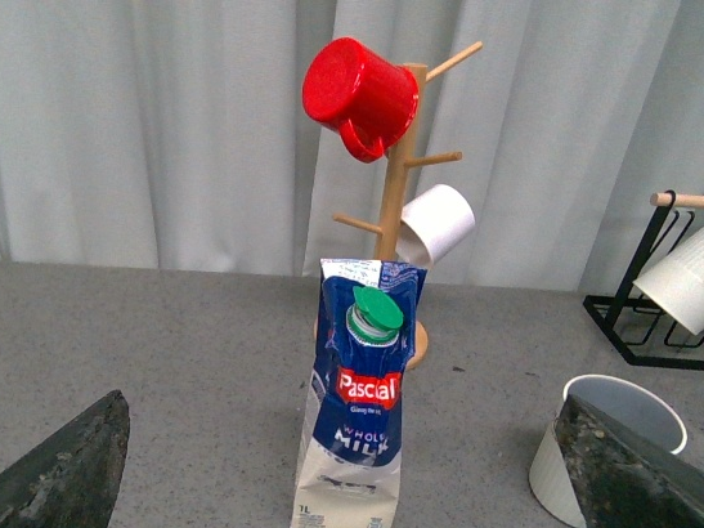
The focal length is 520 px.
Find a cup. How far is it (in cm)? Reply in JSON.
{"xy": [359, 95], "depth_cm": 38.4}
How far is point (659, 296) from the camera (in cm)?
54.3
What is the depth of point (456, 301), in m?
0.683
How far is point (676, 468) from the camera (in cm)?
7.7
